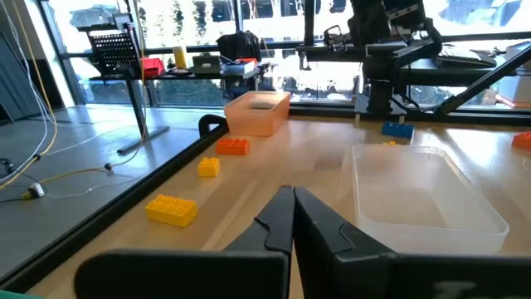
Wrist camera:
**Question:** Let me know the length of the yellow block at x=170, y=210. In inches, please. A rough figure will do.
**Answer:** 3in

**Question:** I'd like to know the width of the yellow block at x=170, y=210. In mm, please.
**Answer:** 36mm

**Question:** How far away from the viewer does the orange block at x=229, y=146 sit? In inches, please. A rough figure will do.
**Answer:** 22in

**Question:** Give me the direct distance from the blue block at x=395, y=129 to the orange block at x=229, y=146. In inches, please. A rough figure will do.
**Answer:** 15in

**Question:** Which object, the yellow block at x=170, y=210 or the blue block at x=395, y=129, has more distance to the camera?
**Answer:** the blue block

